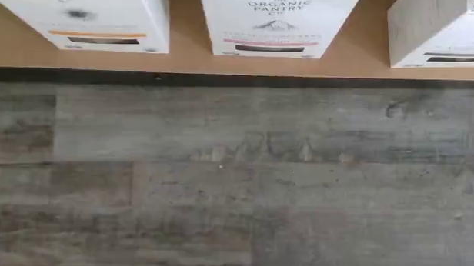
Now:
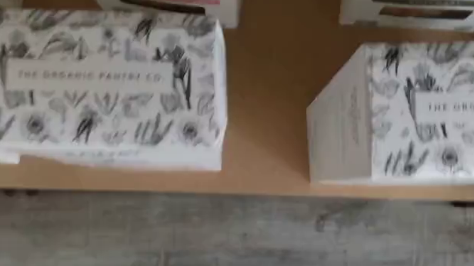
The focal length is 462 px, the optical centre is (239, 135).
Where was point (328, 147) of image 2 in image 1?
[417, 22]
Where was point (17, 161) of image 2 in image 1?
[167, 51]
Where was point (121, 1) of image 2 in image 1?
out of view
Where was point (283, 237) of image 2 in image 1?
[360, 121]
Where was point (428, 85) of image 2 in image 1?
out of view
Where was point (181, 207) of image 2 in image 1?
[278, 98]
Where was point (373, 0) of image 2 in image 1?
out of view
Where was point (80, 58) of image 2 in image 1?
out of view
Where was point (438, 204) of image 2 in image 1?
out of view
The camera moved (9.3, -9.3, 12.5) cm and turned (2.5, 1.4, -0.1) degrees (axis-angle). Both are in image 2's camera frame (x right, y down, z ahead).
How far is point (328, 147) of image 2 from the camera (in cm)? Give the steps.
Same point in image 1: (417, 22)
Lens distortion: small
Corrected for the turn = (417, 22) rotated by (-2.5, -1.4, 0.1) degrees = (403, 44)
Parallax in y = 44 - 147 = -103 px
Pixels from centre = 44 - 135 = -91 px
Depth = (focal length * move down - pixels from centre * move ahead) / parallax = (462 * (-9.3) - (-91) * 12.5) / (-103) = (-4296.6 - (-1137.5)) / (-103) = -3159.1 / (-103) = 30.7 cm
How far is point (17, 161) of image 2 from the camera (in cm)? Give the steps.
Same point in image 1: (167, 51)
Lens distortion: small
Corrected for the turn = (167, 51) rotated by (-2.5, -1.4, 0.1) degrees = (156, 71)
Parallax in x = 156 - 17 = 139 px
Pixels from centre = 156 - 239 = -83 px
Depth = (focal length * move right - pixels from centre * move ahead) / parallax = (462 * 9.3 - (-83) * 12.5) / 139 = (4296.6 - (-1037.5)) / 139 = 5334.1 / 139 = 38.4 cm
